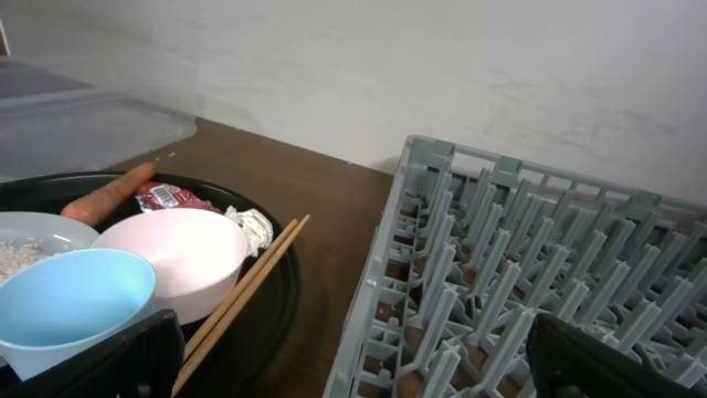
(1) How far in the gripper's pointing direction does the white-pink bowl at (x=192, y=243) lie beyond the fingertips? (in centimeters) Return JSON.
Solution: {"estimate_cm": 23.0}
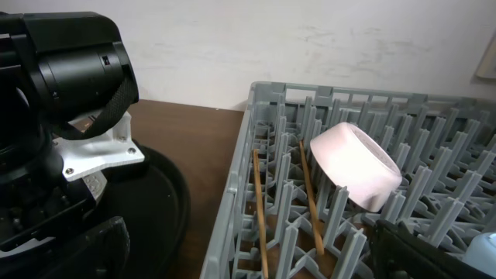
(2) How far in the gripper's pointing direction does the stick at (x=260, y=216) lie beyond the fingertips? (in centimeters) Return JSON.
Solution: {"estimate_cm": 16.2}
